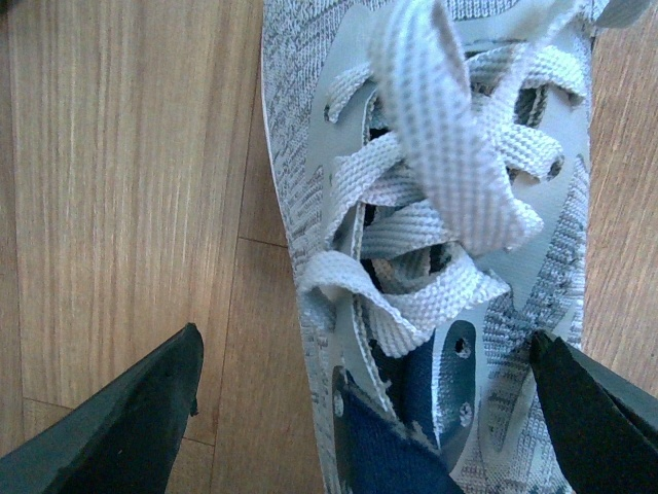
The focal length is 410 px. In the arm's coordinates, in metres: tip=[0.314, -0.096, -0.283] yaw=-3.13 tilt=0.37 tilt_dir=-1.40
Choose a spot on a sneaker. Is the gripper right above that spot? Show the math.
Sneaker: at (428, 122)
Going straight down, the gripper lands at: (364, 338)
Gap right in the image ≈ 0.006 m
Gap up in the image ≈ 0.047 m
Image right, in the arm's axes = (cos(yaw), sin(yaw)) = (cos(-3.13), sin(-3.13)) = (-1.000, -0.012)
Image up, in the arm's axes = (-sin(yaw), cos(yaw)) = (0.012, -1.000)
Move = gap right × image right + gap up × image up = 0.006 × (-1.000, -0.012) + 0.047 × (0.012, -1.000) = (-0.005, -0.047) m
Goal = tip + move = (0.314, -0.096) + (-0.005, -0.047) = (0.309, -0.143) m
Distance to move = √((-0.005)² + (-0.047)²) = 0.047 m
Lined up (within 0.02 m)? 0.047 ≥ 0.02, so no
